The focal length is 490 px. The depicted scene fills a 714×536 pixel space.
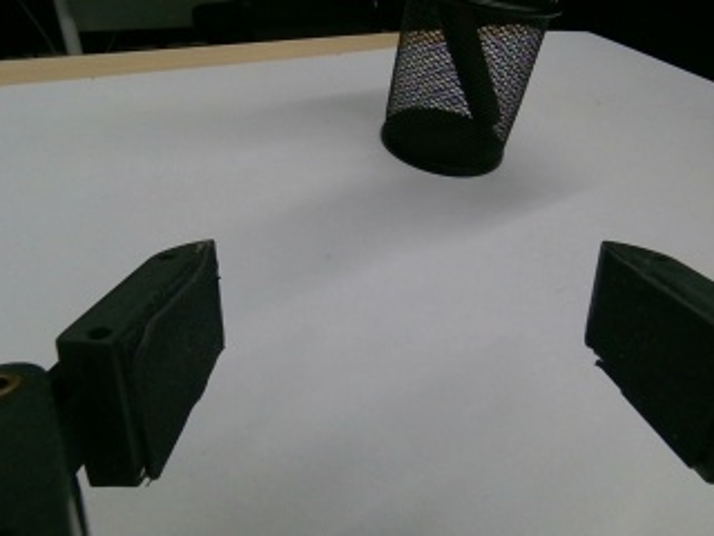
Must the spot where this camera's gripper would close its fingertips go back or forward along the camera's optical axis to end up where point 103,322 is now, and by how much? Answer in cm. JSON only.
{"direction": "back", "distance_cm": 3.9}

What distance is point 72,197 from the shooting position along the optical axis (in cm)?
23.6

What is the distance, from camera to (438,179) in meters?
0.29

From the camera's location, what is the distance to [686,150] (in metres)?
0.38

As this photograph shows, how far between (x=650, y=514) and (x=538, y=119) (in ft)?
1.01

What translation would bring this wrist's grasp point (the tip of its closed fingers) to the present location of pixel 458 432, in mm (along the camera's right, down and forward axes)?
(22, 55, 57)

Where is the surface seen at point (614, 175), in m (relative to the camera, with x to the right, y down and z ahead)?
(0.179, -0.064, 0.328)

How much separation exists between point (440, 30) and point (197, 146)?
0.15 meters

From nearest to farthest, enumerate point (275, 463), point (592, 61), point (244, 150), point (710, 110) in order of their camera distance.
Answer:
point (275, 463), point (244, 150), point (710, 110), point (592, 61)

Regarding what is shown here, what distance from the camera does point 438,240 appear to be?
0.816 feet

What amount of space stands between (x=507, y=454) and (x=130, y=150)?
246 mm

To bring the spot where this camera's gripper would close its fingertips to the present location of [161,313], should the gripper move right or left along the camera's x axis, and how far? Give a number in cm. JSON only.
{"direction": "left", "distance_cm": 4.5}

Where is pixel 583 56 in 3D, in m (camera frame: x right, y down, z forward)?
(0.257, -0.239, 0.537)

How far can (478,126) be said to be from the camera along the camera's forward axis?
0.28m

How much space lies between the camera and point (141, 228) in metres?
0.23

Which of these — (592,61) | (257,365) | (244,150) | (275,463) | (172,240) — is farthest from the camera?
(592,61)

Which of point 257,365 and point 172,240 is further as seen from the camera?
point 172,240

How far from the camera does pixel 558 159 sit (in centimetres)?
33.6

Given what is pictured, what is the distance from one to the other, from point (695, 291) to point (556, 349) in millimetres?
129

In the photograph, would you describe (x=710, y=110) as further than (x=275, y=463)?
Yes

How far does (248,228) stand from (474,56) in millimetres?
147

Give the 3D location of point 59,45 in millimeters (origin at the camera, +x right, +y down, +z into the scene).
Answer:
(-925, -691, 1528)

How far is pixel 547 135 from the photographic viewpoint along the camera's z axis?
363 mm

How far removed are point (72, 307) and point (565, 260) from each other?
0.744 feet

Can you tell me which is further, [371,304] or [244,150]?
[244,150]

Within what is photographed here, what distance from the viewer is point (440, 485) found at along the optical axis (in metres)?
0.15

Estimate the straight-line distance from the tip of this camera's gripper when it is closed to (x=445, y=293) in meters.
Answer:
0.11
